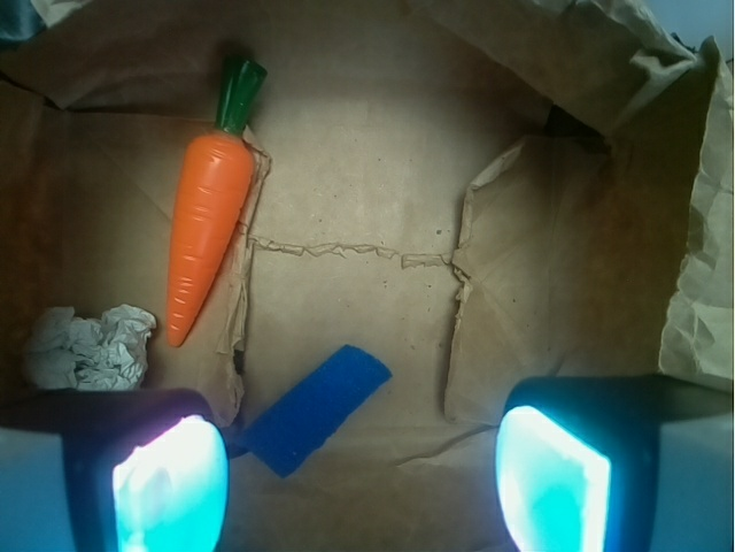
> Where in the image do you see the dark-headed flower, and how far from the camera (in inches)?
I don't see the dark-headed flower anywhere in the frame.
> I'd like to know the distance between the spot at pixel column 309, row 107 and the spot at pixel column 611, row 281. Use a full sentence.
The real-world distance between the spot at pixel column 309, row 107 and the spot at pixel column 611, row 281 is approximately 6.6 inches.
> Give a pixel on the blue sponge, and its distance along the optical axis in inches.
column 316, row 408, 6.7 inches
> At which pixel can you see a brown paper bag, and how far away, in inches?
column 550, row 263, 7.7 inches
